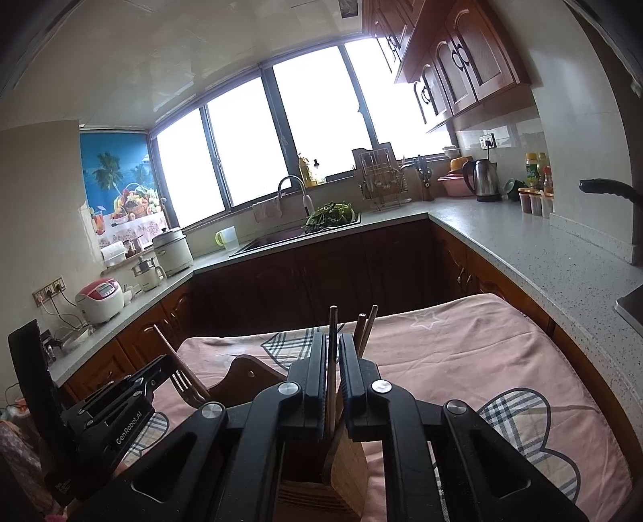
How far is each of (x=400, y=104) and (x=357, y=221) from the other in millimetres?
1150

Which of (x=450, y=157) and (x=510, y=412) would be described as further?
(x=450, y=157)

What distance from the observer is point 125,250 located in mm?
1423

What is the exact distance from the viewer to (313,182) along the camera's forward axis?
1702 millimetres

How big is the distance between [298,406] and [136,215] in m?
2.39

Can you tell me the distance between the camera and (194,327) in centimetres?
135.8

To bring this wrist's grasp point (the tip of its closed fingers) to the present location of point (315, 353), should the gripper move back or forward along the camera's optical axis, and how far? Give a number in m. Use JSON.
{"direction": "back", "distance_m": 0.028}

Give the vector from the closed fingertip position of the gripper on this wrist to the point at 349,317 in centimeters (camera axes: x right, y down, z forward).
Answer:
(12.5, 20.3, 127.2)

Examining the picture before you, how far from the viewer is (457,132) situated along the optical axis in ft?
4.89

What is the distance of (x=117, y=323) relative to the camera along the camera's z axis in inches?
33.90

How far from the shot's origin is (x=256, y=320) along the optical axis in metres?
1.50

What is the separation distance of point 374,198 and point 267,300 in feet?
2.98

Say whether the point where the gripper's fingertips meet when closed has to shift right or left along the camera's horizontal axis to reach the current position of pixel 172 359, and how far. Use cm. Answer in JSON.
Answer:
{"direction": "left", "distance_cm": 14.4}

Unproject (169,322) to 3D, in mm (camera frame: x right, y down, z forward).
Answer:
(-878, 264, 1169)

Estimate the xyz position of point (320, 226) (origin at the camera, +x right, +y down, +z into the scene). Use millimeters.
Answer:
(-40, -288, 1437)

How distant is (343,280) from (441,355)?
982 millimetres

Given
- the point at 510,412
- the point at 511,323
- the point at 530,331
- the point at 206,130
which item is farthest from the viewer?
the point at 206,130

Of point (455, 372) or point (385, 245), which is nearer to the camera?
point (455, 372)

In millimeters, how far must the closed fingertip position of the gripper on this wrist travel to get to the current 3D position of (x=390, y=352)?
303

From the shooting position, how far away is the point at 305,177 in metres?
1.68

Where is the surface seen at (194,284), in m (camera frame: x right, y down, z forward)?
(-0.852, 0.060, 1.433)

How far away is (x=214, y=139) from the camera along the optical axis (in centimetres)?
183.5

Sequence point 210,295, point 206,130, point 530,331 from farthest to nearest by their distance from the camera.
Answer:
point 206,130 > point 210,295 > point 530,331

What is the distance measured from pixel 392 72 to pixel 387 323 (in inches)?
68.60

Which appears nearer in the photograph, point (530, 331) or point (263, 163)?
point (530, 331)

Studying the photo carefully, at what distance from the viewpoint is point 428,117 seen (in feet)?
4.25

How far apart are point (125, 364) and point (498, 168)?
219.7cm
